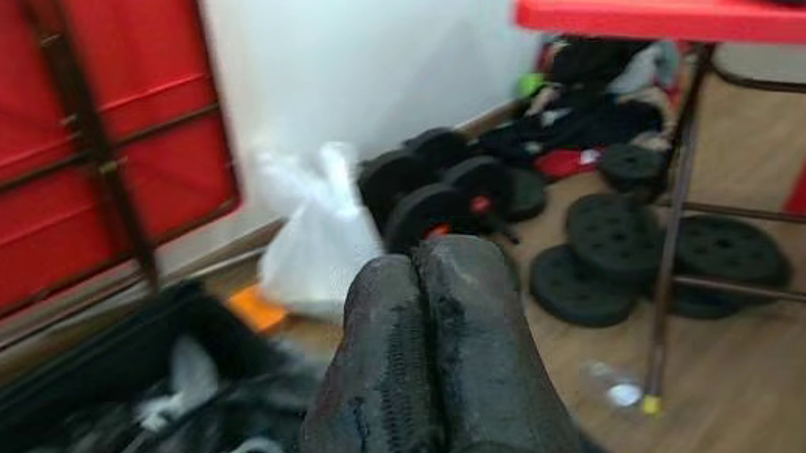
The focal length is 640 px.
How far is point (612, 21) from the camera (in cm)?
60.9
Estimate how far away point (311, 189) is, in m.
1.215
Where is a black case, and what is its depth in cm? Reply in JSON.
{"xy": [122, 360], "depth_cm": 87.6}
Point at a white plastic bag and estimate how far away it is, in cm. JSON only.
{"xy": [311, 260], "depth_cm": 121.6}
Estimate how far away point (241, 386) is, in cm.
84.9
